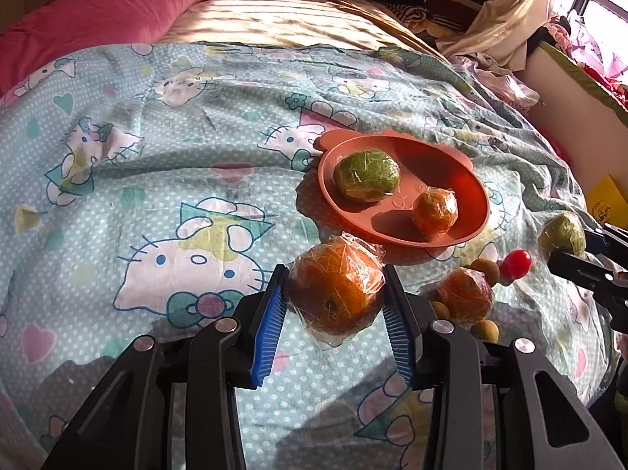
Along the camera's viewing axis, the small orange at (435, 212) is 21 cm out.
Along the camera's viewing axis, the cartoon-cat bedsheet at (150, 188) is 19 cm out.
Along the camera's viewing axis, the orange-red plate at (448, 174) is 27 cm out.
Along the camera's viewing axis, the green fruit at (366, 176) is 22 cm out.
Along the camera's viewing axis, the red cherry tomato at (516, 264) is 22 cm out.
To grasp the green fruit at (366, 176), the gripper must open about 5 cm.
